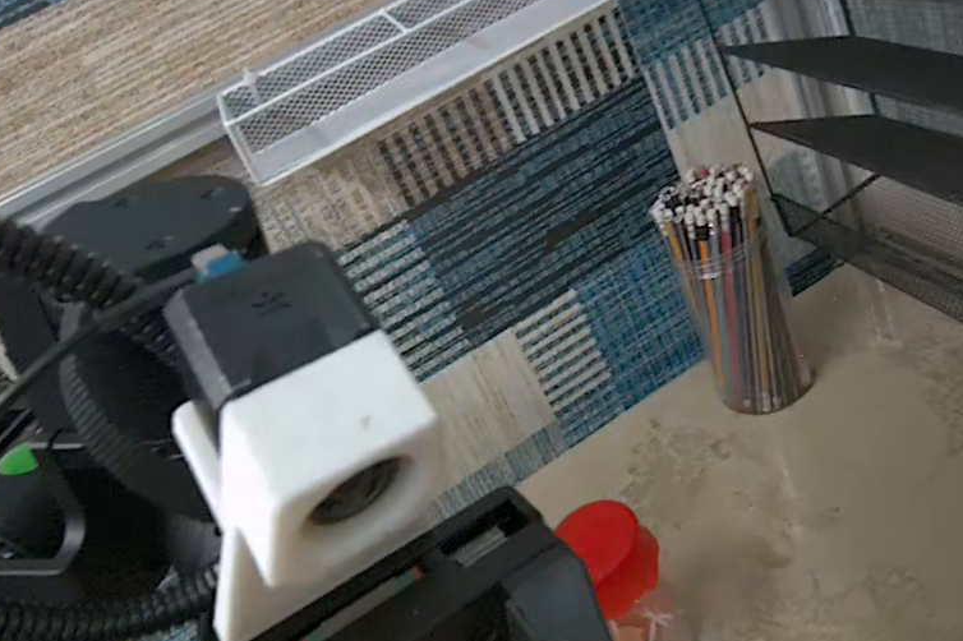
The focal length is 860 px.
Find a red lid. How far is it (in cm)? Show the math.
Location: (599, 529)
Opposite edges: (586, 505), (641, 597)
Span in pixels = √((641 - 586)² + (597 - 505)²) = 107 px
Actual span ≈ 6.4 cm
Depth = focal length × actual span / span in pixels = 860 × 6.4 / 107 = 51.4 cm
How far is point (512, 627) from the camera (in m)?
0.20
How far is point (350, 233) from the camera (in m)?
0.75
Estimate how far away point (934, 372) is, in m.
0.69
